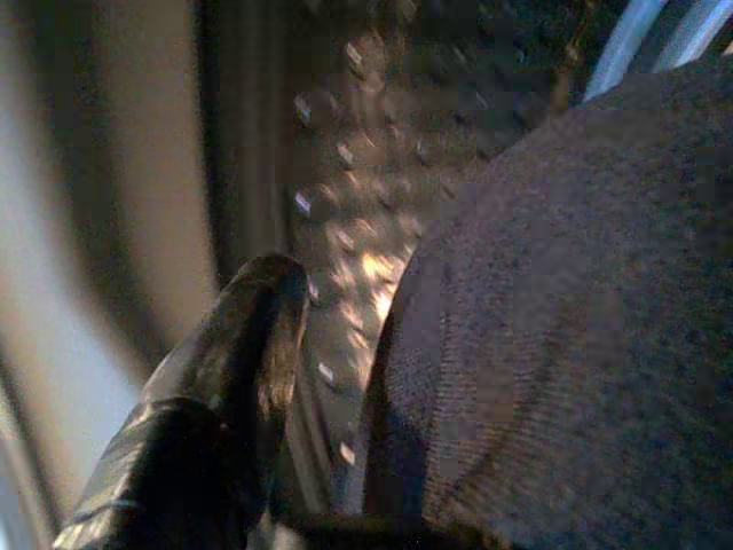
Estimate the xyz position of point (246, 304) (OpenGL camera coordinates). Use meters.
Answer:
(-0.019, -0.006, -0.071)

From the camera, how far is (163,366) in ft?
0.22

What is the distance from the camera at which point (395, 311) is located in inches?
3.87

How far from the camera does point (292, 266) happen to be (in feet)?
0.29

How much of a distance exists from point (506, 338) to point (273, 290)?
3.7cm

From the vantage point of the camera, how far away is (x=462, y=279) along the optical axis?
7.7 cm

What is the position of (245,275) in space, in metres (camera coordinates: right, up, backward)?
(-0.021, -0.001, -0.082)

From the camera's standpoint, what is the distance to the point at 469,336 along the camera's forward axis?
2.78 inches

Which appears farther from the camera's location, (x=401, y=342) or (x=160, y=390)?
(x=401, y=342)

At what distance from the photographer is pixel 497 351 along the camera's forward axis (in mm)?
65

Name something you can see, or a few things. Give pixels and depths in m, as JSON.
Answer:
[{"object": "dark knit garment", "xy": [550, 321], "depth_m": 0.060}]

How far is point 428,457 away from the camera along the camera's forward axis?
0.07 m

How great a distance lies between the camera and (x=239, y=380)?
0.203ft

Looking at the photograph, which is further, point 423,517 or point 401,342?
point 401,342

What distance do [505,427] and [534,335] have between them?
0.50 inches

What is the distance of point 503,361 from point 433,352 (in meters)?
0.01
